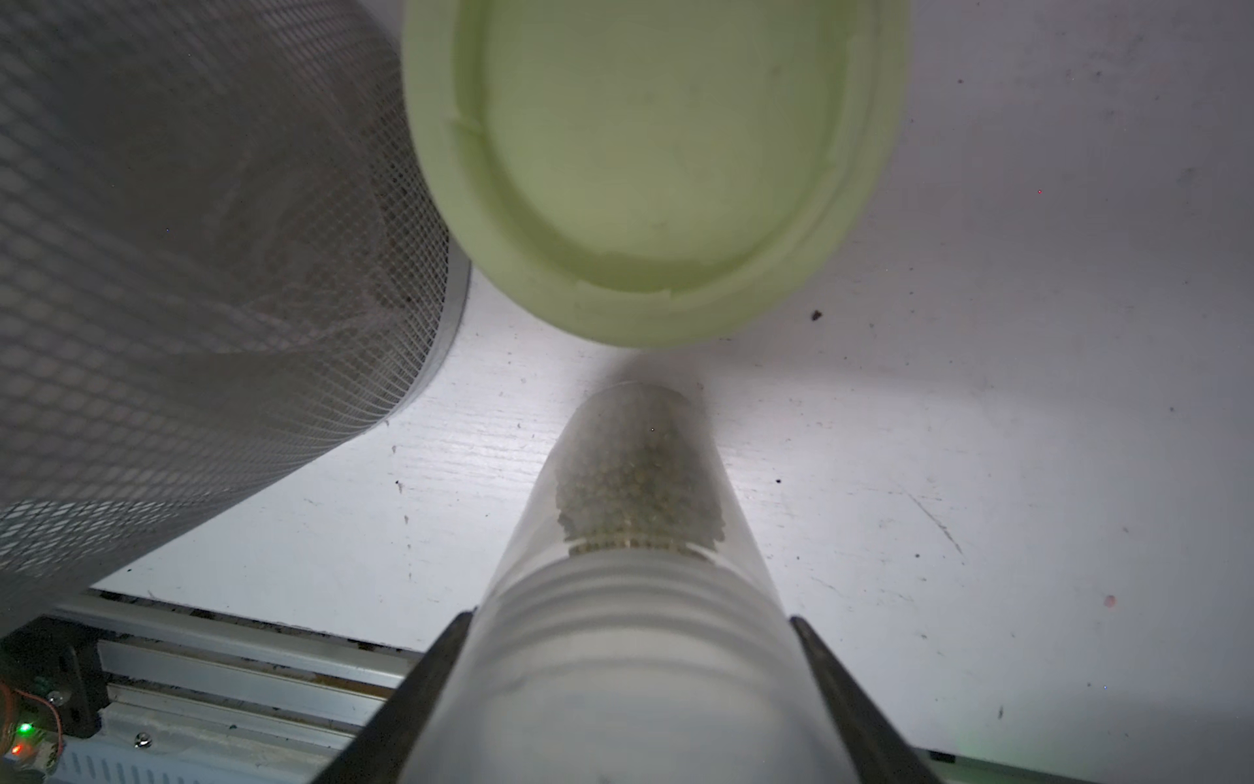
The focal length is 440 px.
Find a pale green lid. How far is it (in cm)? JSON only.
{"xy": [655, 148], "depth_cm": 7.8}
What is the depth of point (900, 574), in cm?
19.7
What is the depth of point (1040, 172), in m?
0.16
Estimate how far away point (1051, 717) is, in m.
0.20
